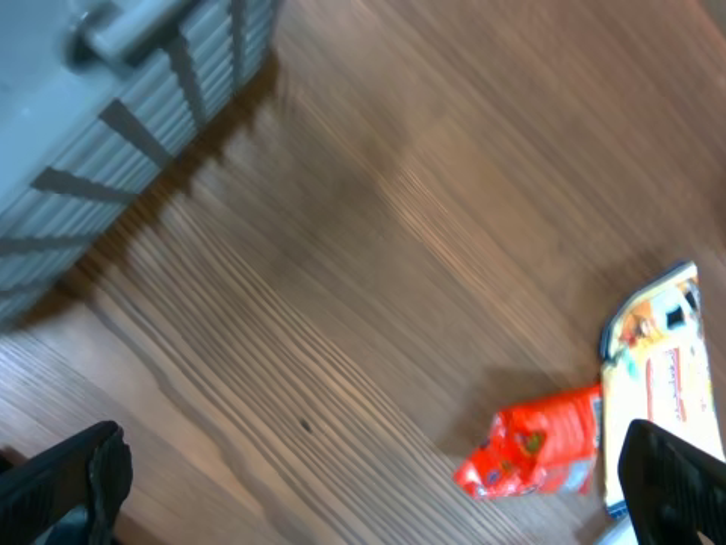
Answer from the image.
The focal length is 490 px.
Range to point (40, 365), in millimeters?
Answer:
385
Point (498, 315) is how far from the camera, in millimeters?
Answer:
455
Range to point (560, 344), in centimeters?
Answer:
46.8
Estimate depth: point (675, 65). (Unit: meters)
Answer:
0.483
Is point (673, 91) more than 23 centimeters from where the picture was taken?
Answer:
yes
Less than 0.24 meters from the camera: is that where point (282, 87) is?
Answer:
no
